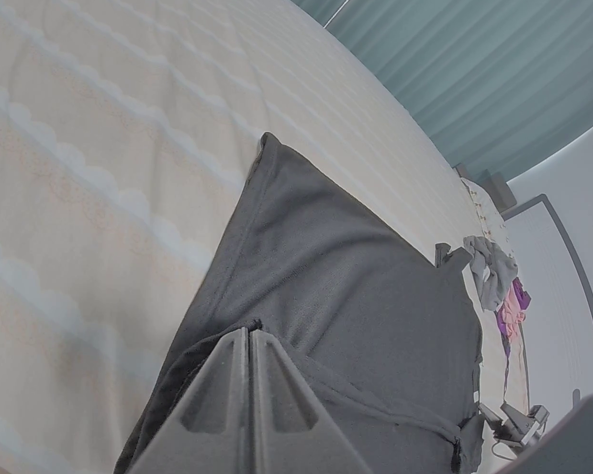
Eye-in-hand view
[request] What's the distance to the spot at [160, 325] from the camera position in centimetres?
[reply] roughly 12.7 cm
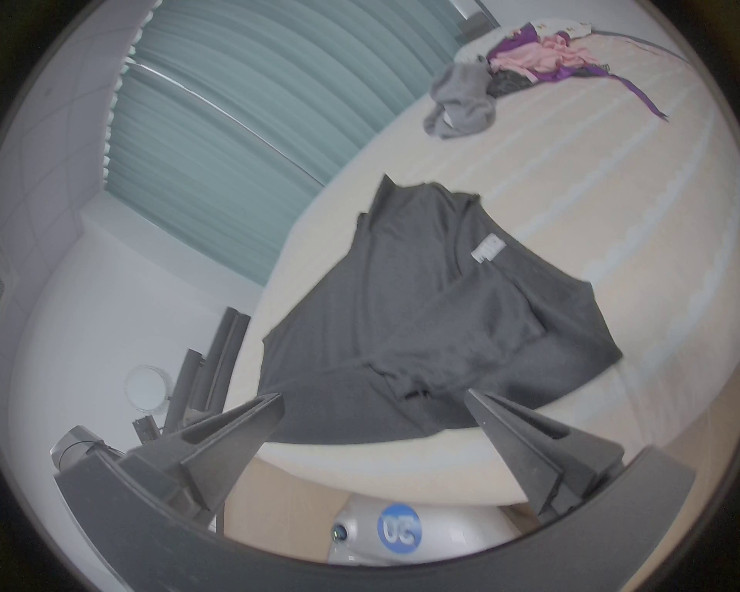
[request] What's the distance to the spot at [384, 325] from the camera position in centimetres?
[reply] roughly 24.1 cm
